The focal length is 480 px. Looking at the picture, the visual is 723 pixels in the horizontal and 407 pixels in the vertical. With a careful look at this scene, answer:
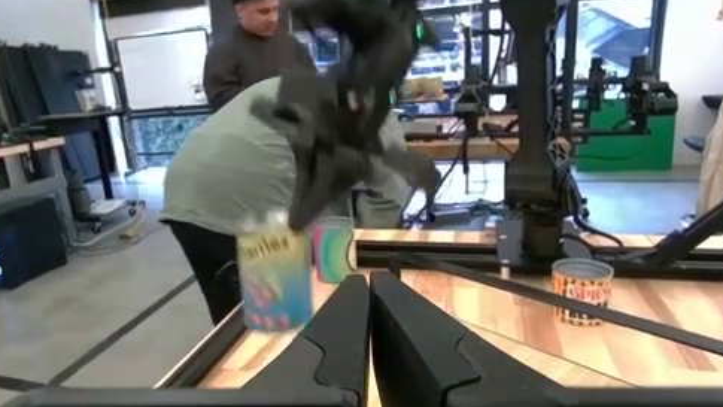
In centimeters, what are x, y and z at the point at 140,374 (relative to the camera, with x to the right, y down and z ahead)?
(-87.2, 67.8, 182.2)

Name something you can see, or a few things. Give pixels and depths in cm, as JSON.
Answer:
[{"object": "small can", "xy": [273, 279], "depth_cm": 43.0}]

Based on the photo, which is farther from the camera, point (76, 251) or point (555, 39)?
point (76, 251)

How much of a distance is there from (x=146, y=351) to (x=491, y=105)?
71.50 inches

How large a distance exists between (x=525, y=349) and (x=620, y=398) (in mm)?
524

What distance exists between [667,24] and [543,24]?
4541 millimetres

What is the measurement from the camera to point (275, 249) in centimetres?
42.4

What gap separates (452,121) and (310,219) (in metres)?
2.044

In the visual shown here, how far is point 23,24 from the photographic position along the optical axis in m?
3.938

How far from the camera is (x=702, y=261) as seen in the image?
0.681m

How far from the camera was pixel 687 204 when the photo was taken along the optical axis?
353.2 centimetres

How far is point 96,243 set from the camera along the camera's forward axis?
3.401 m

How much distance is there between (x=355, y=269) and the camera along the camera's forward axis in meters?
0.721

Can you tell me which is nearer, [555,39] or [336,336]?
[336,336]

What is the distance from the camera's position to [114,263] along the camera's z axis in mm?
3029

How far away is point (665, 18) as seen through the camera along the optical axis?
4.275 metres

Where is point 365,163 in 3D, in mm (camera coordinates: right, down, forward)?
(3, -33, 400)

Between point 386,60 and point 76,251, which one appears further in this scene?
point 76,251
